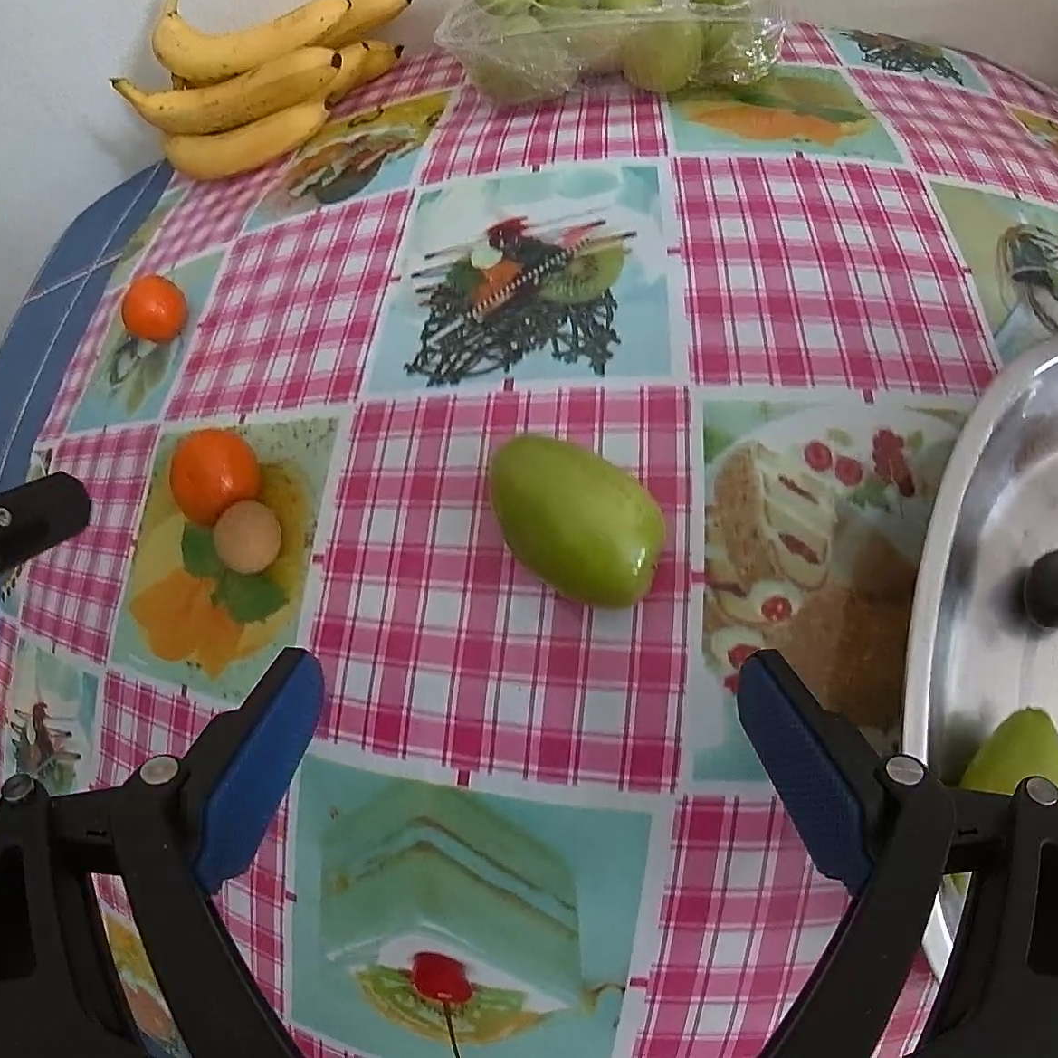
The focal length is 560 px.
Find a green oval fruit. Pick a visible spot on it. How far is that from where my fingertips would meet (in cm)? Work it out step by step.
Where the fingertips would meet: at (531, 655), depth ≈ 12.9 cm
Green oval fruit: at (576, 520), depth ≈ 13.4 cm
Forward = object depth - fingertip depth = 13.4 - 12.9 = 0.5 cm
Right of the fingertips ≈ 1.1 cm
Down from the fingertips ≈ -3.2 cm
Distance = √(forward² + right² + down²) = √(0.5² + 1.1² + (-3.2)²) = 3.4 cm
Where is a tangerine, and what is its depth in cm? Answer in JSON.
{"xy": [214, 471], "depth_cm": 17.9}
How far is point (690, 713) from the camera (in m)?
0.140
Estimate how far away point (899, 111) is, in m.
0.195
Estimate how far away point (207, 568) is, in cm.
19.9
